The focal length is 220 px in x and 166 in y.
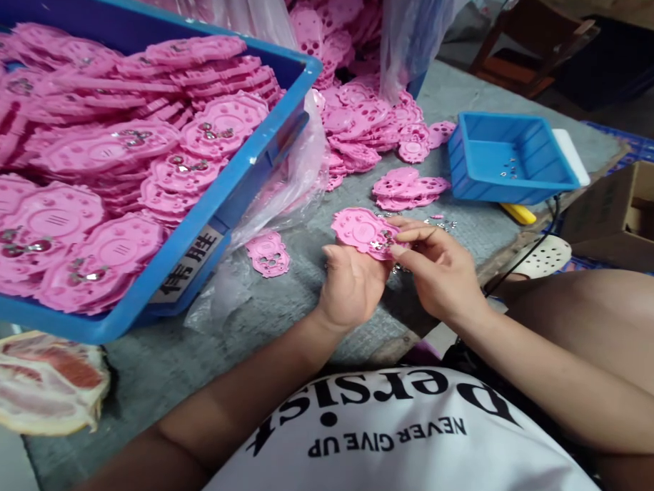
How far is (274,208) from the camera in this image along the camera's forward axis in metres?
0.305

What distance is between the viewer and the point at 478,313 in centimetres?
18.9

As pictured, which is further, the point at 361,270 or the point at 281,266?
the point at 281,266

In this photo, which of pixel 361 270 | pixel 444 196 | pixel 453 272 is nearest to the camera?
pixel 453 272

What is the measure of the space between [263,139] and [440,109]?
399 mm

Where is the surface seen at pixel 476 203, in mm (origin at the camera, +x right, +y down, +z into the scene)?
(235, -88, 342)

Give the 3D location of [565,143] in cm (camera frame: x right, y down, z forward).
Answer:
(38.8, -22.0, 34.5)

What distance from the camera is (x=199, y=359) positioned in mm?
290

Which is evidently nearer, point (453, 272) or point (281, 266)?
point (453, 272)

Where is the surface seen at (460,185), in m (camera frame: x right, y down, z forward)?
(0.187, -0.110, 0.305)

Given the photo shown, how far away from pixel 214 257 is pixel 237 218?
67 mm

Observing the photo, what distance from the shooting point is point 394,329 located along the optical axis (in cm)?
28.3

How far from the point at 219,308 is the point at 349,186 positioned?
29.1cm

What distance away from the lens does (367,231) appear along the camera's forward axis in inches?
9.20

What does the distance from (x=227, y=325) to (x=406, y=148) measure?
1.498 feet

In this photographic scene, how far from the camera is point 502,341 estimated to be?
0.189 m

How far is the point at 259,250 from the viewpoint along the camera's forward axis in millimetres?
333

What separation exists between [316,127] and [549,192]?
347 millimetres

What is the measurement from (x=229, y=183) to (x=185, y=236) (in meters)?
0.070

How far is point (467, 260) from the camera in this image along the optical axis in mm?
201

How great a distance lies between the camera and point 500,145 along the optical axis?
0.369m

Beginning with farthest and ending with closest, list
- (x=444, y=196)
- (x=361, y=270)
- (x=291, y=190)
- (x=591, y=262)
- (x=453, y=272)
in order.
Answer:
1. (x=591, y=262)
2. (x=444, y=196)
3. (x=291, y=190)
4. (x=361, y=270)
5. (x=453, y=272)

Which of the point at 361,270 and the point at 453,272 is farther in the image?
the point at 361,270
